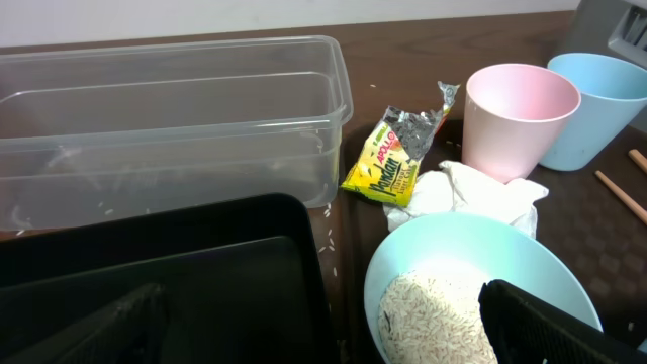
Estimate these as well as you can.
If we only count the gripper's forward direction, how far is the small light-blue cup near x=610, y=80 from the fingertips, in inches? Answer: 8.7 in
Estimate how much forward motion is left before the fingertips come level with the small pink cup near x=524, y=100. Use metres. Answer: 0.207 m
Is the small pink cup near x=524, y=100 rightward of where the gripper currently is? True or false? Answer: true
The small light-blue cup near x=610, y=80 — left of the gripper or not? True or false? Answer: false
